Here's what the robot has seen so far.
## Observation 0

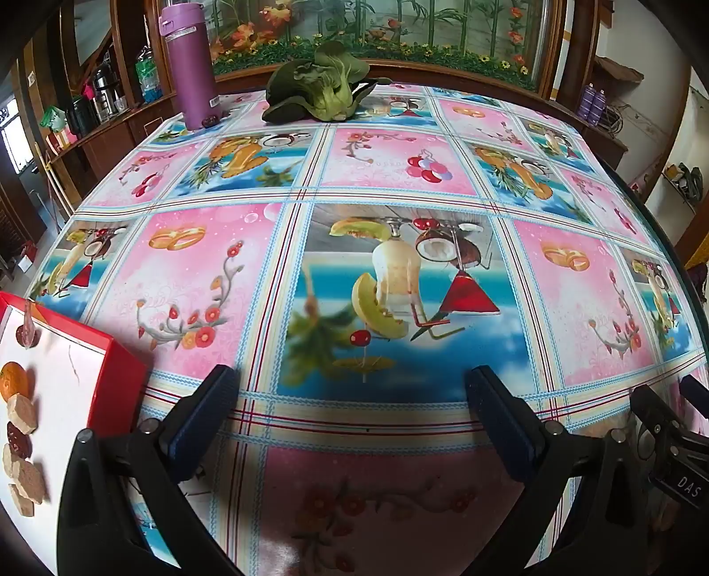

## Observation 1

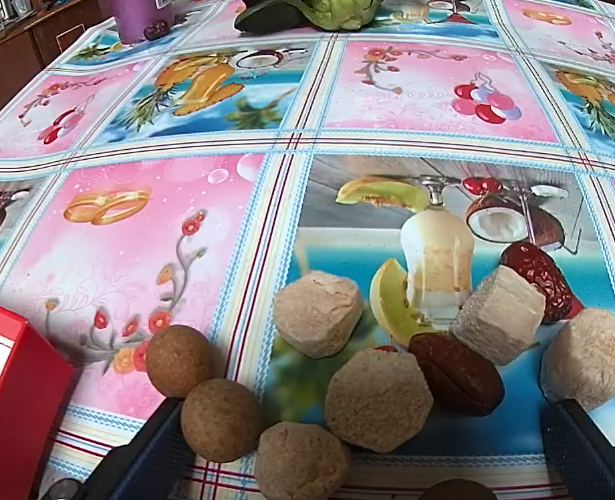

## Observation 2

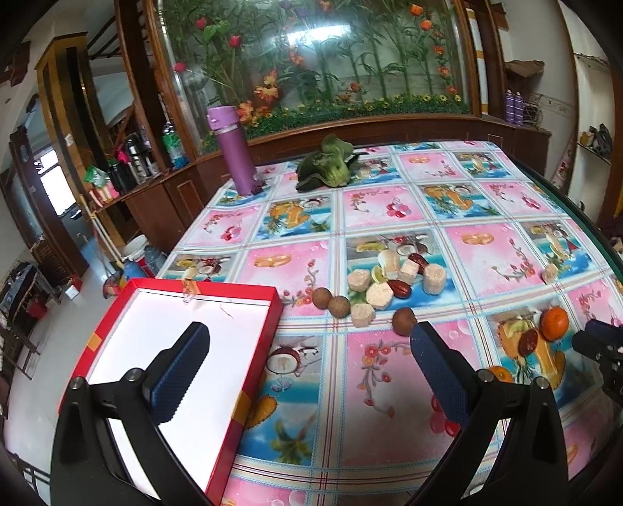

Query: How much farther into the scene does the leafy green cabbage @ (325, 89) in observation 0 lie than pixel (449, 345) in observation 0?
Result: 11.6 centimetres
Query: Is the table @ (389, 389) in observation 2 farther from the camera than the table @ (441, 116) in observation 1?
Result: Nope
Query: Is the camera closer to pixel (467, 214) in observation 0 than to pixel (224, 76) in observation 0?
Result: Yep
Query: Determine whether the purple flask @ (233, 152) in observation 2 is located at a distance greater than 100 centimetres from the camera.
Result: Nope
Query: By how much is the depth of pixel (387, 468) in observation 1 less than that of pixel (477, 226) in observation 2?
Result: 18.8 centimetres
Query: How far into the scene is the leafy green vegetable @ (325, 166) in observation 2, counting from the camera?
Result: 42.3 centimetres
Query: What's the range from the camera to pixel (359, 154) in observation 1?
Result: 18.3 centimetres
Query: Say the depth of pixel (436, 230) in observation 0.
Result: 16.5 centimetres
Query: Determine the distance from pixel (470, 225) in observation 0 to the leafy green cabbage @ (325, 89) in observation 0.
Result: 21.8 centimetres
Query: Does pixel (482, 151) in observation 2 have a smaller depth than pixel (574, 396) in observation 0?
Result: Nope
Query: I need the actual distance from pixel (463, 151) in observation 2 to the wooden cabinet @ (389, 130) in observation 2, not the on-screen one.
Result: 77.0 centimetres
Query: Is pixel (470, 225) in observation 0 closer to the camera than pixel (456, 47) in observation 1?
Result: Yep
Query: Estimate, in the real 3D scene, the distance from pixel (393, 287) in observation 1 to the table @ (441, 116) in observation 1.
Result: 11.3 centimetres
